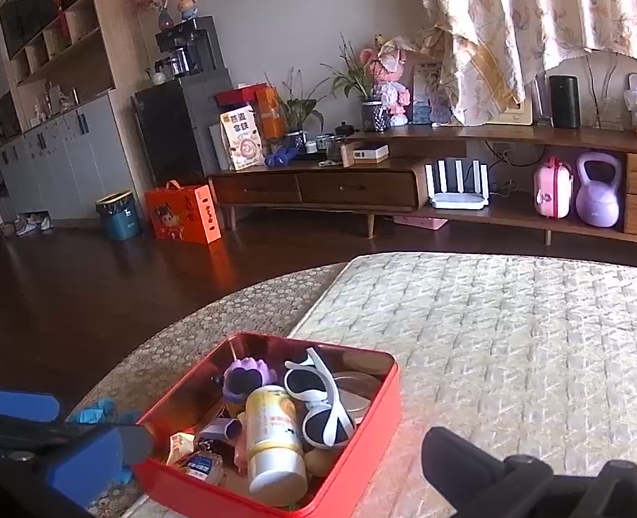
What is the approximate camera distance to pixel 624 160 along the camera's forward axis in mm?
1358

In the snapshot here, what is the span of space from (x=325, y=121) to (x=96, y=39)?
176.3cm

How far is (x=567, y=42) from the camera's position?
4.764ft

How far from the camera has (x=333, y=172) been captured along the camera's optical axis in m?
2.036

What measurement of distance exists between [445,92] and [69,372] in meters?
1.937

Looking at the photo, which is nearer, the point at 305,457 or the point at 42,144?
the point at 305,457

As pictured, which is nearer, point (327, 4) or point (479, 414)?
point (479, 414)

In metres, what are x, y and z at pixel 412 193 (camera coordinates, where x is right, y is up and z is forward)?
(0.387, 0.273, 1.884)

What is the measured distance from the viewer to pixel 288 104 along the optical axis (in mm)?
2366

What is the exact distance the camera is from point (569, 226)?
1.544 metres

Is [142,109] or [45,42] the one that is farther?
[45,42]

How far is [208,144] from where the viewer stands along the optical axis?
96.05 inches

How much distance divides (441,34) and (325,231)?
1105 mm

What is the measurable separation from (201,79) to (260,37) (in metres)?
0.398

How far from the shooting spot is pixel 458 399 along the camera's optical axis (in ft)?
1.361

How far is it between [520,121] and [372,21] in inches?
31.18

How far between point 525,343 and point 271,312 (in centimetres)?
34.1

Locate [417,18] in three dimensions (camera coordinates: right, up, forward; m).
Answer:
(0.447, 1.061, 1.815)

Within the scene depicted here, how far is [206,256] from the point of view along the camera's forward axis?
2307 mm

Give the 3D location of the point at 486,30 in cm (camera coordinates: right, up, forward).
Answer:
(67.8, 92.7, 160.9)

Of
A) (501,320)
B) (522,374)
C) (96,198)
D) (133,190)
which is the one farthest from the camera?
(96,198)

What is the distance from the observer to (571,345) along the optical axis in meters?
0.454

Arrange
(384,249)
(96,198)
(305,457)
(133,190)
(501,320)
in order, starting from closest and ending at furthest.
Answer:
(305,457), (501,320), (384,249), (133,190), (96,198)
